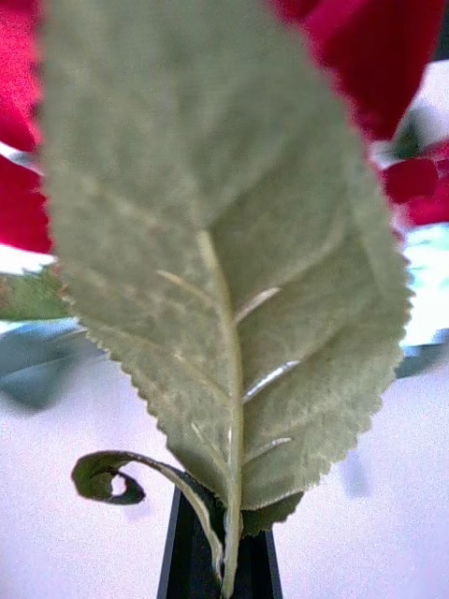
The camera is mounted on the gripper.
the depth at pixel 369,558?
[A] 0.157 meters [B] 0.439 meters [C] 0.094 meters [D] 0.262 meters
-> B
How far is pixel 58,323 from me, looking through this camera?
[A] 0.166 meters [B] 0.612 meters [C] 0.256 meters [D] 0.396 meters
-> D
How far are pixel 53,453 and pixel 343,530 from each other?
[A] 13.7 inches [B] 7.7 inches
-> A
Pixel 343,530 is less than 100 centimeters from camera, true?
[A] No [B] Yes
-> B
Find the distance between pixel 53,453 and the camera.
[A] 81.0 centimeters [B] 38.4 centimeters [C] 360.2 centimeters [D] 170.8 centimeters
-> B
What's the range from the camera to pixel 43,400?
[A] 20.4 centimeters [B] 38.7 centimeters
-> B
